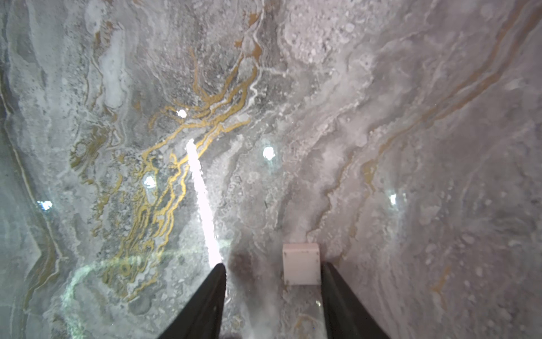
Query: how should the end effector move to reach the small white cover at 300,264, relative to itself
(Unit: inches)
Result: 0.6 inches to the right, 0.1 inches up, 0.1 inches forward
